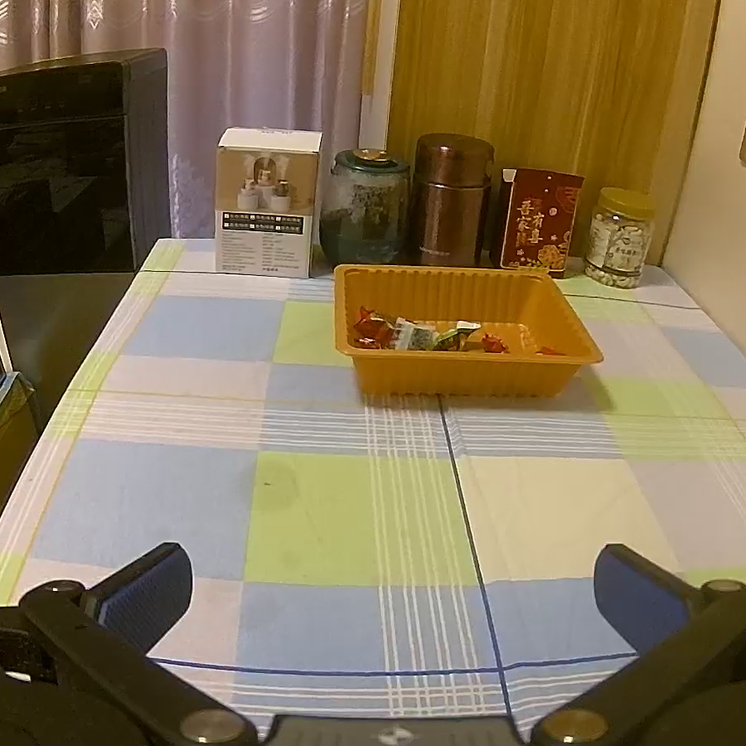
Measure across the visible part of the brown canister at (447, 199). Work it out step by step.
Actual size ≈ 10.7 cm
Edge pixels: (411, 196), (487, 204)
Apparent size = √((487 − 411)² + (204 − 196)²) = 76 px
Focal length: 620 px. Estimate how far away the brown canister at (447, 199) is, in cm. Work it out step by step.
Distance = focal length × actual size ÷ apparent size = 620 × 10.7 ÷ 76 = 87.3 cm
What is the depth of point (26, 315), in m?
1.03
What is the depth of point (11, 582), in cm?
38.3
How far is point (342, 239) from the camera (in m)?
0.84
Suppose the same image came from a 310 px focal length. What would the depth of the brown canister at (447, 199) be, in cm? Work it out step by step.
Distance = focal length × actual size ÷ apparent size = 310 × 10.7 ÷ 76 = 43.6 cm
